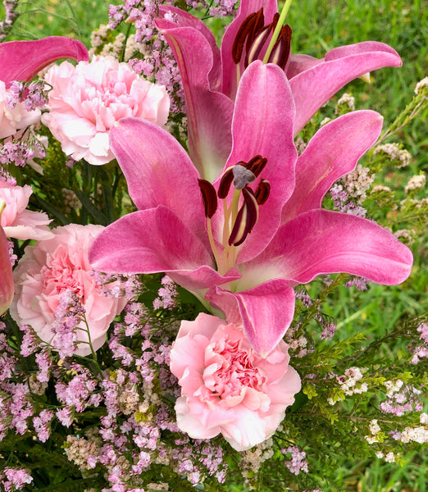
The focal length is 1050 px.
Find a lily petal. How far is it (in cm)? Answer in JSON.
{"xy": [265, 142], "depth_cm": 54.2}
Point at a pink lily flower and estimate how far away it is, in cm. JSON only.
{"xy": [247, 211], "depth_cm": 53.1}
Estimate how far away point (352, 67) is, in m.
0.552
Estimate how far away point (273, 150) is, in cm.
54.2
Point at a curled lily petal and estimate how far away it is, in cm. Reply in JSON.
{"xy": [330, 250], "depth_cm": 53.1}
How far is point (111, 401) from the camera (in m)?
0.570
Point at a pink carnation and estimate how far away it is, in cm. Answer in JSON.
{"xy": [229, 384], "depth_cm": 53.9}
